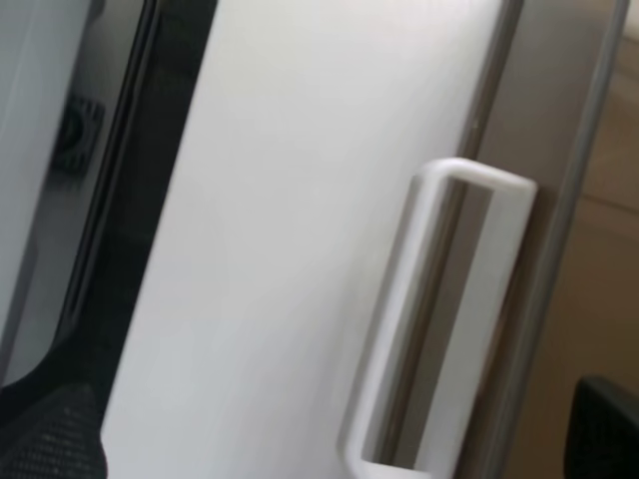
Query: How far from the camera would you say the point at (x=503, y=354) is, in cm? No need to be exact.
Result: Approximately 17cm.
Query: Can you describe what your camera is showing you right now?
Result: A tilted, slightly blurry close-up shows a white panel with a white handle along its edge, a brownish surface to the right, and dark gripper parts in the bottom corners.
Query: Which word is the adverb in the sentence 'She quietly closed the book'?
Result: Quietly
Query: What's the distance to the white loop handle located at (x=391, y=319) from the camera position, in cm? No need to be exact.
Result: Approximately 18cm.
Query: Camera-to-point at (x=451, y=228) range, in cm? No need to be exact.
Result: Approximately 23cm.
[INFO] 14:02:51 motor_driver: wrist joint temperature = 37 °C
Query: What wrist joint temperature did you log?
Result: 37 °C
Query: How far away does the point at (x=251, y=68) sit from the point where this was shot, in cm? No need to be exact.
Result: Approximately 23cm.
